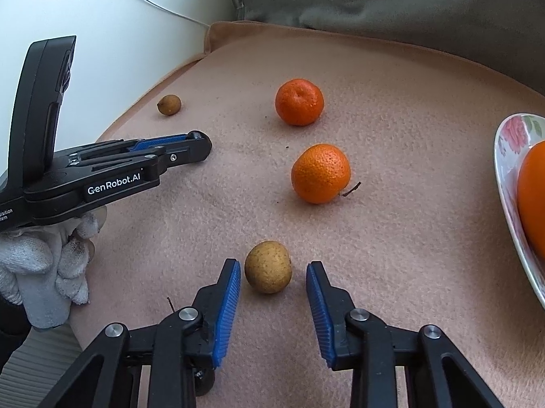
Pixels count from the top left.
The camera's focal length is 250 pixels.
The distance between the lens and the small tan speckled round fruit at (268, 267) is 118 mm.
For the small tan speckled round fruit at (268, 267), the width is 24 mm.
